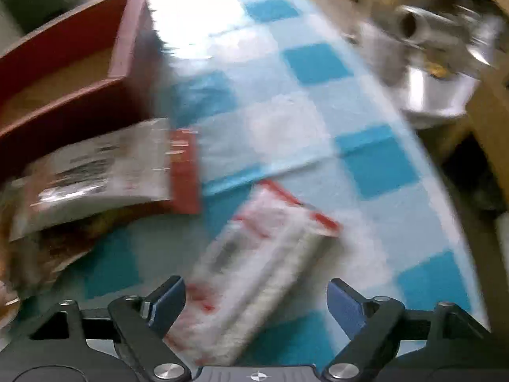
### 100 mm wide hole, the red-and-white packet @ column 259, row 276 pass or not
[1] Yes
[2] No
[1] Yes

### camera to the red-and-white packet @ column 259, row 276 distance pls
[1] 340 mm
[2] 179 mm
[2] 179 mm

